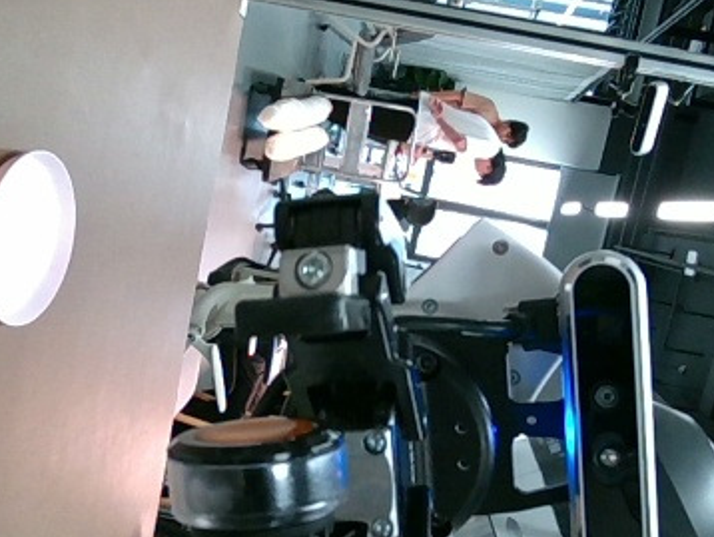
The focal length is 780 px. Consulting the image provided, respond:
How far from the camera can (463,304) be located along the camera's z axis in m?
0.314

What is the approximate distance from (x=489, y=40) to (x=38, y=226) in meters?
0.796

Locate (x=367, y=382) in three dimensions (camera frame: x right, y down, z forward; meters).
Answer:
(0.003, 0.033, 0.222)

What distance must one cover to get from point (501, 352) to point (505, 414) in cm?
2.1

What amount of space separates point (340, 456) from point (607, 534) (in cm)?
10.6

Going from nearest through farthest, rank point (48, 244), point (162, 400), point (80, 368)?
point (48, 244)
point (80, 368)
point (162, 400)

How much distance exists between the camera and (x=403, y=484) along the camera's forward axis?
22.3 cm

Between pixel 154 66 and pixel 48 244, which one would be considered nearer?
pixel 48 244

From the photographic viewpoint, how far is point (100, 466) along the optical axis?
108.5 centimetres

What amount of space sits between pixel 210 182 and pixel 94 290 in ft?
1.398

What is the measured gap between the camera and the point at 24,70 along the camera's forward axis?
72.8cm

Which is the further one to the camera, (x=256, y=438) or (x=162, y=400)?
(x=162, y=400)

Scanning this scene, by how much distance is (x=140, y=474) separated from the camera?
1.260m

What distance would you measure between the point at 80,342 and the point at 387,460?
32.14 inches

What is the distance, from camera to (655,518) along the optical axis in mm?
223

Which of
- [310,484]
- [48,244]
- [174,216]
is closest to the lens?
[310,484]

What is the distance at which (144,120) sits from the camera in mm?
1026

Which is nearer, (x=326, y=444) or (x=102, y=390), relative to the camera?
(x=326, y=444)

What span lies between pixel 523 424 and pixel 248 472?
12.7 cm

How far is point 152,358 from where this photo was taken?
1.226 m

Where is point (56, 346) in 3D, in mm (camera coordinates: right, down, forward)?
(-354, 92, 889)

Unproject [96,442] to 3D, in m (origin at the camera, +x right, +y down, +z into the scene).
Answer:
(-0.366, 0.244, 1.053)

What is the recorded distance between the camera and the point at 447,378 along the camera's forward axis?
25.4cm
